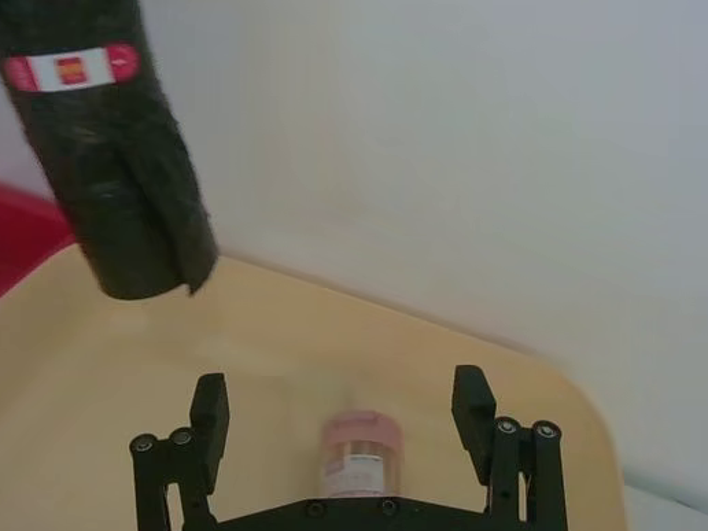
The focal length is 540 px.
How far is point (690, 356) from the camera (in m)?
0.294
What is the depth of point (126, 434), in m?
0.331
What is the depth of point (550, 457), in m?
0.138
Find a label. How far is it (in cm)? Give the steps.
Location: (114, 63)
Endpoints: (6, 78), (138, 61)
Span in the image = √((138 − 6)² + (78 − 61)²) = 133 px
Physical span ≈ 3.6 cm
Depth = focal length × physical span / span in the image = 540 × 3.6 / 133 = 14.6 cm
